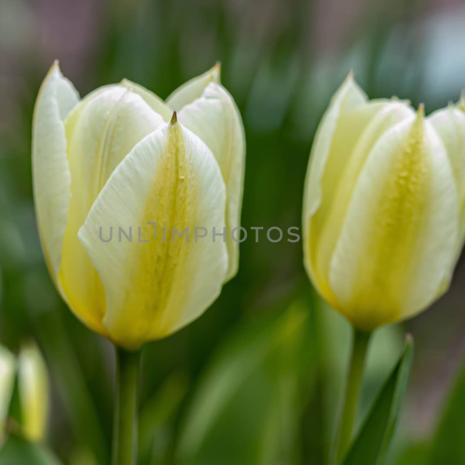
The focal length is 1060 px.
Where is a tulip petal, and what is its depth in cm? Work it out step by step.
Position in the image: (90, 173)
Opposite edges: (74, 311), (116, 85)
Apparent span = √((116 − 74)² + (311 − 85)²) = 230 px
Physical span ≈ 5.2 cm
Depth = focal length × physical span ÷ apparent span = 1060 × 5.2 ÷ 230 = 24.0 cm
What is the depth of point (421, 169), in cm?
24.6
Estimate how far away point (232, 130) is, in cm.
24.2
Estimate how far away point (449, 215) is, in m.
0.25
